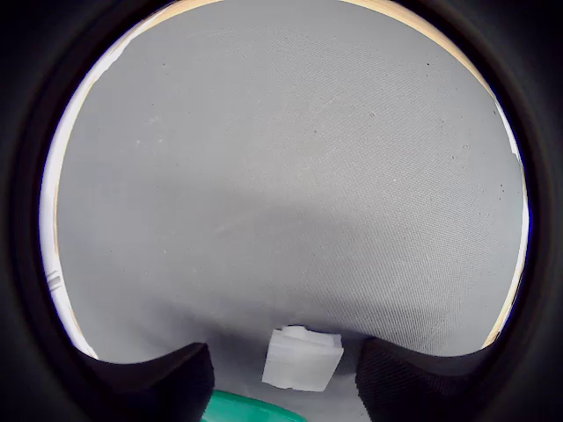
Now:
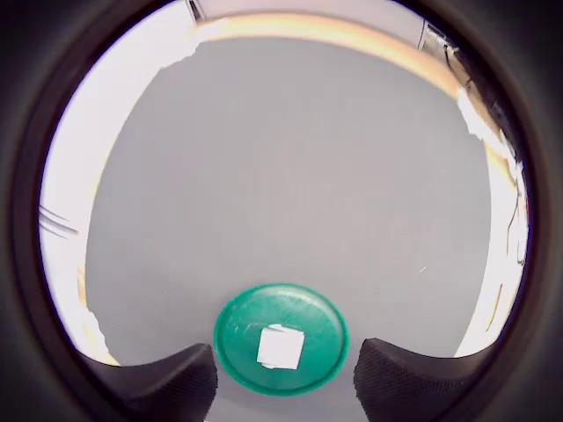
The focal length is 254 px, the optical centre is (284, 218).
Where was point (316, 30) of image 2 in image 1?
out of view
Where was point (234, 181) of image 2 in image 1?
[135, 274]
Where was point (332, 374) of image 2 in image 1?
out of view
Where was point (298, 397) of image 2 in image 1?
out of view
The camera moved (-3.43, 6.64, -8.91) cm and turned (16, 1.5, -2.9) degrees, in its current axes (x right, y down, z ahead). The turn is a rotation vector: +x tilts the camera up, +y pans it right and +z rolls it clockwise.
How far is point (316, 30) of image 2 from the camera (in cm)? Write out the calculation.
In image 1: out of view, so can't triangulate
Depth by eye ≈ 18.7 cm
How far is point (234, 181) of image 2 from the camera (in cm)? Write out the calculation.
In image 1: (135, 274)
Lens distortion: too large to triangulate
Depth by eye ≈ 16.1 cm
